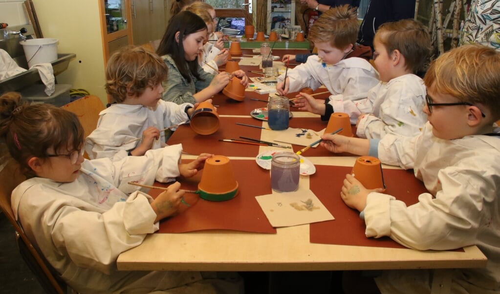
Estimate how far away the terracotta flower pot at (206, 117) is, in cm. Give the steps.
Edges: (206, 100), (206, 135)
Real span ≈ 15.1 cm
Apparent span = 135 − 100 = 35 px
Focal length ≈ 380 px
Distance = focal length × real span / apparent span = 380 × 15.1 / 35 = 163.9 cm
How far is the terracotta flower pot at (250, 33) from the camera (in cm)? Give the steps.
Edges: (249, 24), (249, 39)
Real span ≈ 18.7 cm
Apparent span = 39 − 24 = 15 px
Distance = focal length × real span / apparent span = 380 × 18.7 / 15 = 473.7 cm
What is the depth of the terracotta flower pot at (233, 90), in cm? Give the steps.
Edges: (225, 86), (243, 100)
Real span ≈ 13.2 cm
Apparent span = √((243 − 225)² + (100 − 86)²) = 23 px
Distance = focal length × real span / apparent span = 380 × 13.2 / 23 = 218.1 cm
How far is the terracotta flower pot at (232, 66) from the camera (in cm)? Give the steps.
Edges: (224, 68), (239, 68)
Real span ≈ 10.0 cm
Apparent span = 239 − 224 = 15 px
Distance = focal length × real span / apparent span = 380 × 10.0 / 15 = 253.3 cm
